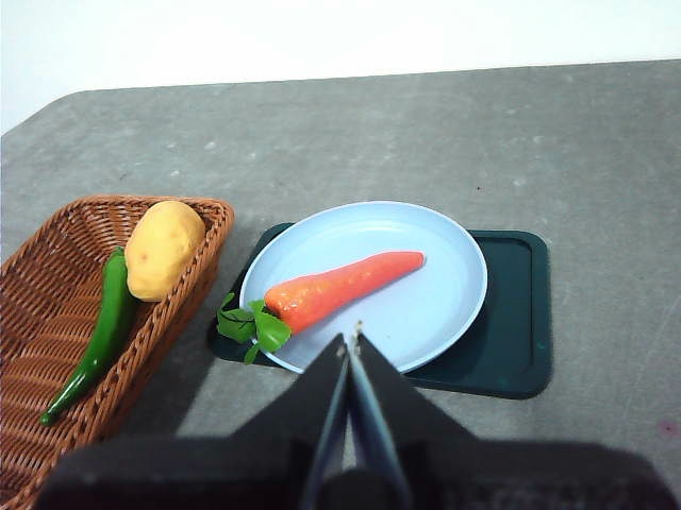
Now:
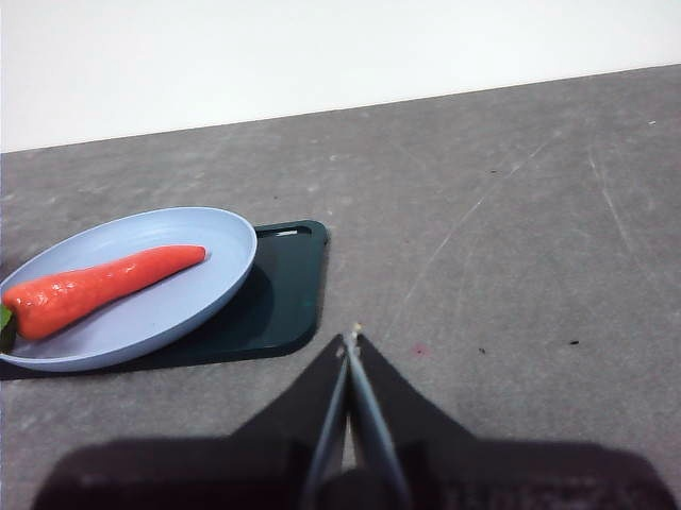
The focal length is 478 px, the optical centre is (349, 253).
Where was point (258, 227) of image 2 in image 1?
[469, 231]
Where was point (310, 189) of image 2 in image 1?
[516, 183]
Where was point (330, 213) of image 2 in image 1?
[544, 220]
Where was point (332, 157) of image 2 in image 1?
[536, 139]
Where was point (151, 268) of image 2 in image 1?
[381, 275]
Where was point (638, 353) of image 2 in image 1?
out of view
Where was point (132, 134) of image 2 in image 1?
[311, 77]
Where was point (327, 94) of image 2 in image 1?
[525, 47]
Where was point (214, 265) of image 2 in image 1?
[434, 274]
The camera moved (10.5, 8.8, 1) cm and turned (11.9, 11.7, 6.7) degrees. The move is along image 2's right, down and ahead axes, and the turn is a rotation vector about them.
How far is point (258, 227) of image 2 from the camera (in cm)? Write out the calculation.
Same point in image 1: (469, 231)
Lens distortion: small
Corrected for the turn = (469, 231) rotated by (-11.9, -11.7, -6.7) degrees = (372, 322)
Shift in x = 372 − 258 = 114 px
Pixels from centre = 372 − 349 = 23 px
Depth = (focal length × move right − pixels from centre × move ahead) ÷ shift = (478 × 10.5 − 23 × 1) ÷ 114 = (5019 − 23) ÷ 114 = 4996 ÷ 114 = 43.8 cm
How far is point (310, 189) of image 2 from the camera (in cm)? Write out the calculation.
Same point in image 1: (516, 183)
Lens distortion: small
Corrected for the turn = (516, 183) rotated by (-11.9, -11.7, -6.7) degrees = (408, 271)
Shift in x = 408 − 310 = 98 px
Pixels from centre = 408 − 349 = 59 px
Depth = (focal length × move right − pixels from centre × move ahead) ÷ shift = (478 × 10.5 − 59 × 1) ÷ 98 = (5019 − 59) ÷ 98 = 4960 ÷ 98 = 50.6 cm
